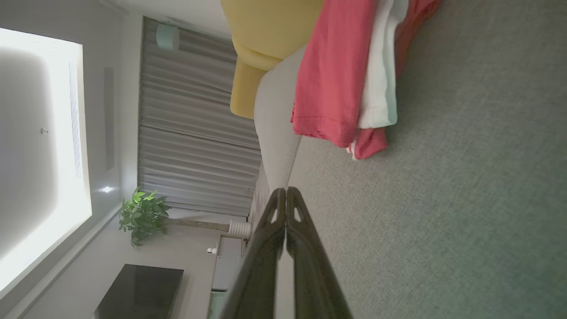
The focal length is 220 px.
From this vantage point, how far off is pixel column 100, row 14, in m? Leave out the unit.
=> 2.510
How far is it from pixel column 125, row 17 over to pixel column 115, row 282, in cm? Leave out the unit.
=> 347.2
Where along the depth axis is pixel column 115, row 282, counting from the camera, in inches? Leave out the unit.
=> 96.7
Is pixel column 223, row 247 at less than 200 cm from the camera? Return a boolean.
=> False
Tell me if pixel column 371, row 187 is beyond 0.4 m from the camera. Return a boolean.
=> False
